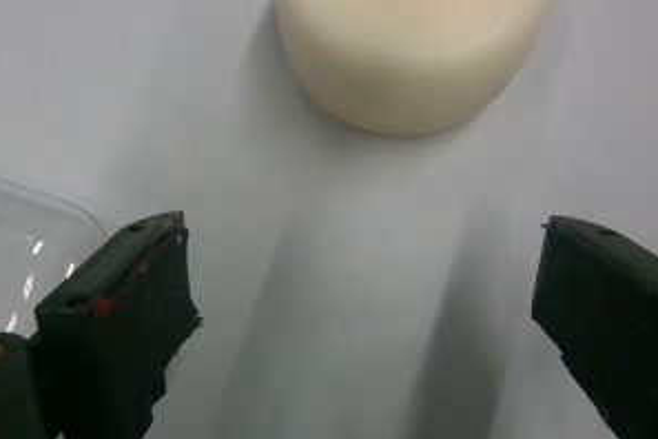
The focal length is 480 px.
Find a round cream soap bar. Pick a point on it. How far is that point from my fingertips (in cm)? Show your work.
Where the fingertips would meet: pixel (360, 260), depth ≈ 11.4 cm
Round cream soap bar: pixel (408, 34), depth ≈ 10.0 cm
Forward = object depth - fingertip depth = 10.0 - 11.4 = -1.4 cm
Right of the fingertips ≈ 0.9 cm
Down from the fingertips ≈ -4.8 cm
Straight-line distance = √(forward² + right² + down²) = √((-1.4)² + 0.9² + (-4.8)²) = 5.1 cm
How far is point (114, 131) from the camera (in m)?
0.142
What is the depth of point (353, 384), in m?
0.123
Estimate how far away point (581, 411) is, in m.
0.118
